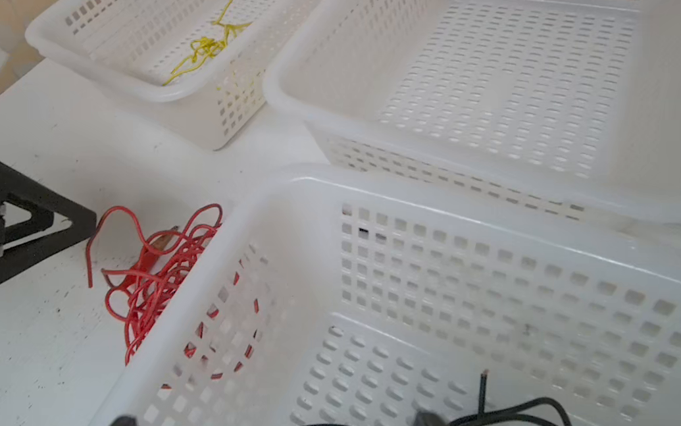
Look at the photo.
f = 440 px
Input: Taking depth into account, what's the distance between the spot at (227, 342) and the spot at (97, 401) (millimeters)? No need to be exact.
Output: 137
Input: Give me the range from the camera to the spot at (441, 201). Measure in millimeters. No need to be exact.
Output: 233
Input: The spot at (98, 305) and the spot at (441, 201): distance (millimeters)? No need to be exact.
Output: 280
Input: The spot at (98, 305) and the spot at (227, 342): which of them is farther from the lens?
Output: spot at (98, 305)
Input: Please report the distance between the lens and the spot at (97, 401). Measure in millimeters. No need to be exact.
Output: 297
